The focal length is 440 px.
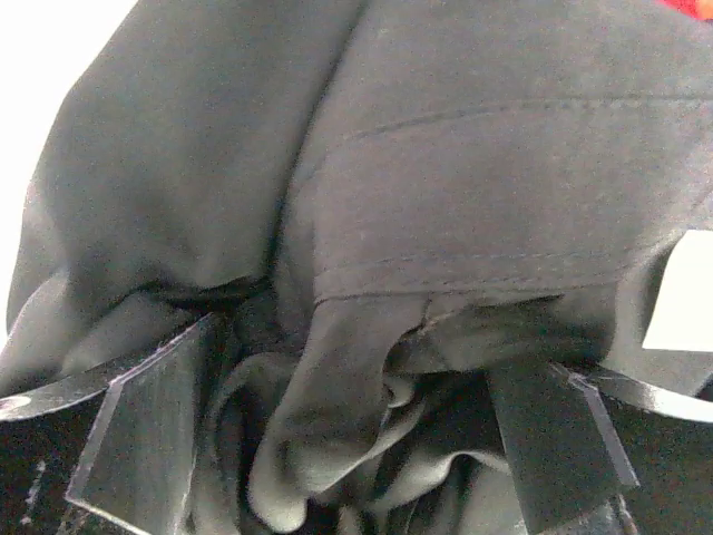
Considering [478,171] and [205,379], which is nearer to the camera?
[478,171]

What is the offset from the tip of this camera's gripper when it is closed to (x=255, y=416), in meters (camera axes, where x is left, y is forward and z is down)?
(0.025, -0.035, 0.019)

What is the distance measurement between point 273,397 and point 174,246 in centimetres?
4.6

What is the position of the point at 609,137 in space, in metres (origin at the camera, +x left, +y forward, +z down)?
(-0.052, 0.089, -0.028)

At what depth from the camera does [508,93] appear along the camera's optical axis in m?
0.089

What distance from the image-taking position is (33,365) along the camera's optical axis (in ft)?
0.365

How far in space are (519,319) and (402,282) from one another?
0.029m

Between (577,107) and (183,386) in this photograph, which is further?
(183,386)

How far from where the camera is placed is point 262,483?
102 mm

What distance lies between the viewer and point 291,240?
0.109m

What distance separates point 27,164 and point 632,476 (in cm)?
17.5

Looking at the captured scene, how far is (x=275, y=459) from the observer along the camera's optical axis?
102mm

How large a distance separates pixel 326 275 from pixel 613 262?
6.0 cm

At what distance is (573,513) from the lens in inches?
3.48

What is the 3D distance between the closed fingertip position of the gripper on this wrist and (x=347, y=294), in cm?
5.9

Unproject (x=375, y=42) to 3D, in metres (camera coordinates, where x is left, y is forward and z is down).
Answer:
(-0.004, 0.098, -0.052)

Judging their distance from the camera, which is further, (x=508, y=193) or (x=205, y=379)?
(x=205, y=379)

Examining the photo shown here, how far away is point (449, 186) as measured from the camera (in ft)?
0.297

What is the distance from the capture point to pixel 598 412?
0.080m

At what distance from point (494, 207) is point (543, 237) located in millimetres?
12

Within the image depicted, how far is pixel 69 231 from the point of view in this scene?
0.355 ft

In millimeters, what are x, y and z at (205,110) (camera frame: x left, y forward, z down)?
(37, 106, -39)

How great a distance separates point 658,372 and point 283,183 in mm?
107

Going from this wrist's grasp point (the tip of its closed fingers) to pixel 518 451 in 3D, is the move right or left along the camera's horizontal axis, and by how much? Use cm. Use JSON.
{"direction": "right", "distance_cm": 4.5}

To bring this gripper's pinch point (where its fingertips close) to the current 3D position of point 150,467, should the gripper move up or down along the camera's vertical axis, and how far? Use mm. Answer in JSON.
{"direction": "down", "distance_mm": 23}
